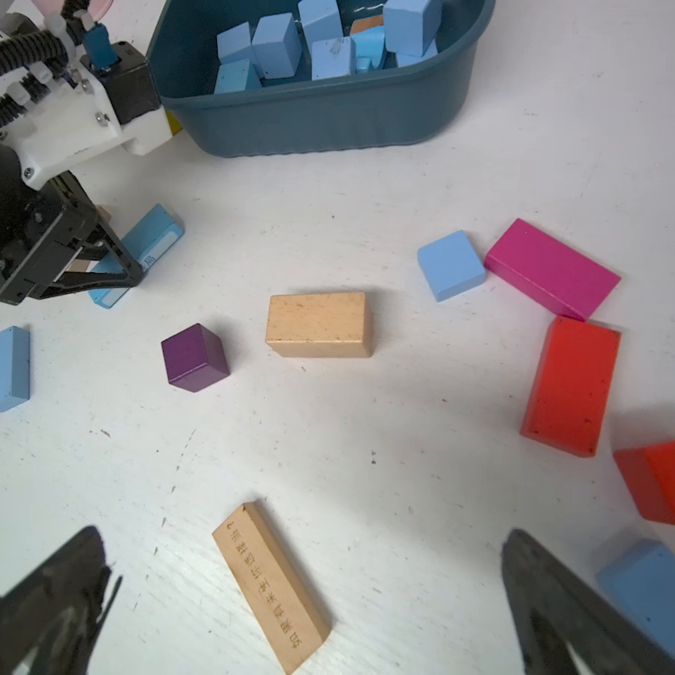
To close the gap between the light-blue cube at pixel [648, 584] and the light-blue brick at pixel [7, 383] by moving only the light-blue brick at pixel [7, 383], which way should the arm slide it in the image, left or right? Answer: right
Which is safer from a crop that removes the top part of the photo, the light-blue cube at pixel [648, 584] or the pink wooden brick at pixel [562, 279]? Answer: the light-blue cube
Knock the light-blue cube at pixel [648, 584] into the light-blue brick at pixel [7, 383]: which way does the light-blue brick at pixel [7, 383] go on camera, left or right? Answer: left
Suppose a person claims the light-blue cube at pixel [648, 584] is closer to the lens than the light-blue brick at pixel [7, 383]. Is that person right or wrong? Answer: right
